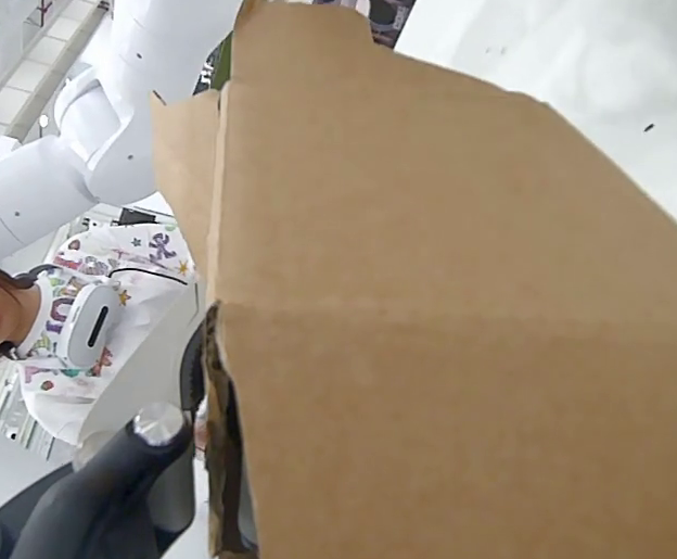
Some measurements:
Input: Check the photo: how much farther is the surface at (72, 110) than the surface at (503, 307) in centimeters? A rough figure will do.
Output: 37
Input: For the surface at (186, 435) and the surface at (0, 122), which is farther from the camera?
Output: surface at (0, 122)
Input: How far away does the surface at (357, 266) sit from the point where this was shot in centimeters? A rough figure will do.
Output: 8
Input: between the surface at (358, 477) and the surface at (118, 87) which is further from camera
Output: surface at (118, 87)
Input: Let me check the distance from the surface at (503, 307) to the surface at (0, 122). Give it in centimeters. A rough figure will do.
Output: 635
Input: Compute the norm of the vector from the surface at (118, 87) to the surface at (72, 110). Give it in centimeters. A rough figure will do.
Output: 8
